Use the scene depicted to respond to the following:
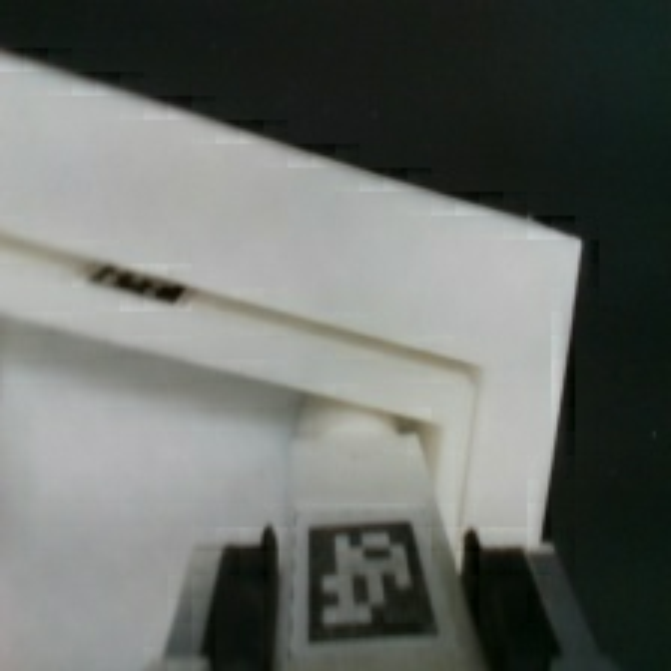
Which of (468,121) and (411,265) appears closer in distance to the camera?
(411,265)

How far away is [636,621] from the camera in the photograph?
0.512 ft

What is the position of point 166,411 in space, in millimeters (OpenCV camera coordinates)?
(-50, 13, 136)

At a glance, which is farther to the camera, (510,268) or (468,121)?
(468,121)

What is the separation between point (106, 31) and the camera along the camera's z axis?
4.85 inches

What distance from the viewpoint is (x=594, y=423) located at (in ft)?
0.480

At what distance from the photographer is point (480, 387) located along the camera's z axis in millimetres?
115

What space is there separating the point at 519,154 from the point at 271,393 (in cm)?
8.1

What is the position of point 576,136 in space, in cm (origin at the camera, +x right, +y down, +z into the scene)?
(6.7, -3.1, 13.5)

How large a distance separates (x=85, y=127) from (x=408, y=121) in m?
0.080

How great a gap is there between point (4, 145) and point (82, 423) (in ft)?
0.164

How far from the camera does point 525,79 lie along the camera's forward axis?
0.132 m

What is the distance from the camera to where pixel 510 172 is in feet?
0.442

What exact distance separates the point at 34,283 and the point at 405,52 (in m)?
0.098

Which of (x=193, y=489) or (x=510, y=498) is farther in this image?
(x=193, y=489)

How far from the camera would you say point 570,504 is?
0.149 meters

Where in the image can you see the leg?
(366, 570)

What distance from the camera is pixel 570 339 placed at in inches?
5.60
